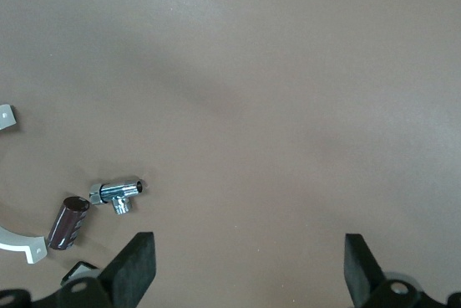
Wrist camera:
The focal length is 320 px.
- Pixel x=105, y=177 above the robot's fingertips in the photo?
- yes
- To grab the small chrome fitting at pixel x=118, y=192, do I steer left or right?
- left
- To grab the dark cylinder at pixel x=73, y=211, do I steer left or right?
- left
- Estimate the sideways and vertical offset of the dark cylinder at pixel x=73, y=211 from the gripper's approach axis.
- 0.226 m left / 0.055 m down
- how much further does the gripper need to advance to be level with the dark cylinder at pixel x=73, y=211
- 0.216 m
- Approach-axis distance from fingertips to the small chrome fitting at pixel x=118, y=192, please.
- 0.216 m
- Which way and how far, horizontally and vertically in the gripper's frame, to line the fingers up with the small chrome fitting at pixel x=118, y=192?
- 0.171 m left / 0.033 m down
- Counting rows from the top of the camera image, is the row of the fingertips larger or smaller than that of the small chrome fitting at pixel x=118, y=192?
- larger
